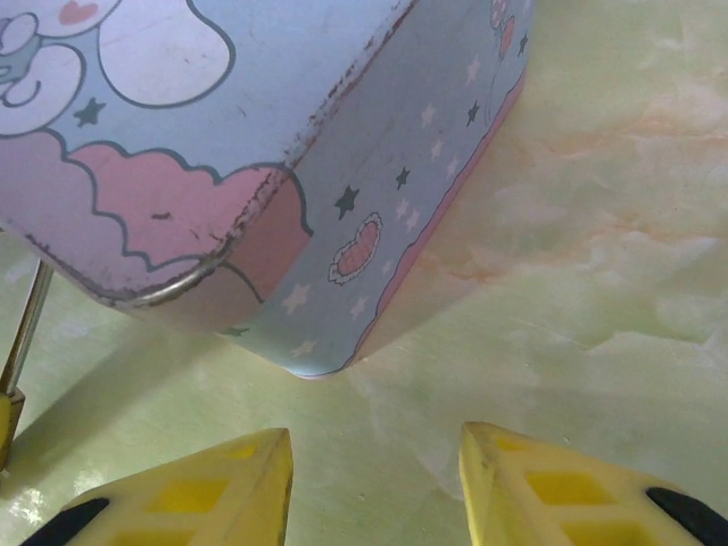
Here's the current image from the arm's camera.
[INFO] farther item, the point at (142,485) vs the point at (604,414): point at (604,414)
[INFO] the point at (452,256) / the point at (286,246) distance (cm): 7
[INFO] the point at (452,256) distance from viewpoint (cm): 13
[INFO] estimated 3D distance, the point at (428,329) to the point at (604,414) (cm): 5
